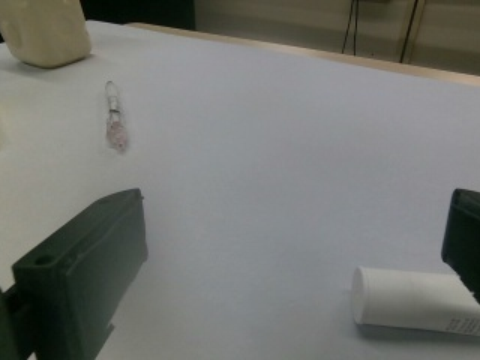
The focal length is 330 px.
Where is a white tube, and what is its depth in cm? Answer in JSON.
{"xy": [402, 299], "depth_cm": 13.7}
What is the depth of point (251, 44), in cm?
56.4
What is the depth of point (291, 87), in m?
0.36
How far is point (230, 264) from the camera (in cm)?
17.6
